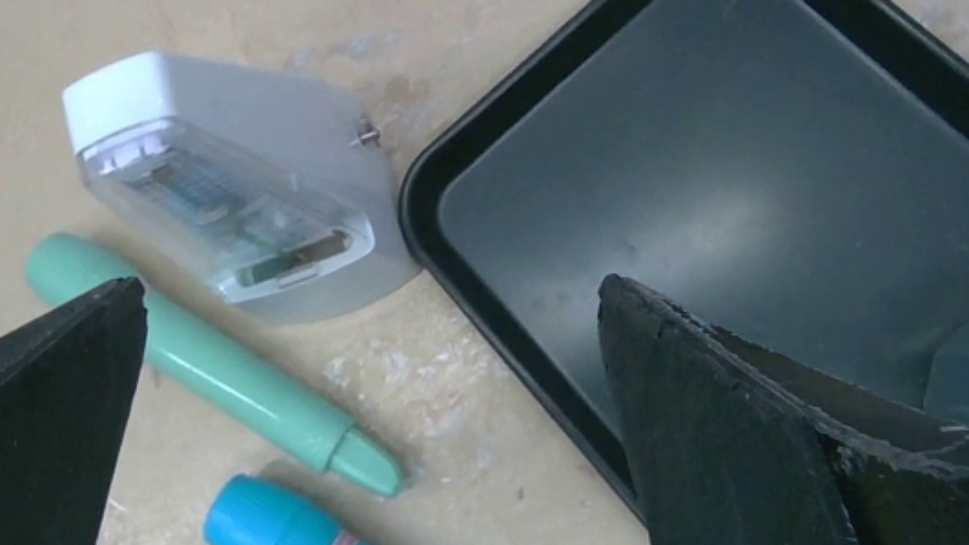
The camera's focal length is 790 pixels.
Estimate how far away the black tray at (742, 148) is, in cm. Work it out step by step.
Physical size ≈ 23.3 cm
Opposite edges: (582, 11), (920, 398)
Size in pixels = √((920 − 582)² + (398 − 11)²) = 514 px
Depth = focal length × physical size ÷ size in pixels = 790 × 23.3 ÷ 514 = 35.8 cm
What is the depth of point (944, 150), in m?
0.360
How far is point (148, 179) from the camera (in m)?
0.256
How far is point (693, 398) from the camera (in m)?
0.105
